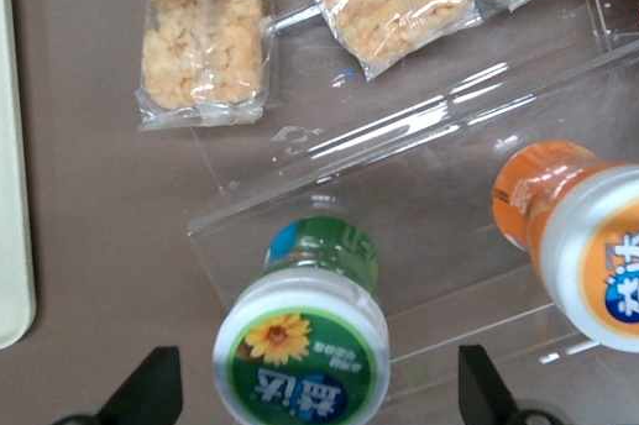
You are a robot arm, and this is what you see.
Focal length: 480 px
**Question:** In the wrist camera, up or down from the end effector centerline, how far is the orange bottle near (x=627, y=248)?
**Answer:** Just 3.8cm up.

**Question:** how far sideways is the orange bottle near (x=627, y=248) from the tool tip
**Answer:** I'd say 8.7cm to the right.

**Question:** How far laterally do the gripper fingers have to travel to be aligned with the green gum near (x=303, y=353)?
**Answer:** Looks like 0.5cm to the left.

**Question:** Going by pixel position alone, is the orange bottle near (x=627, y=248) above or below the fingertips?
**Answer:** The orange bottle near (x=627, y=248) appears above the fingertips in the photo.

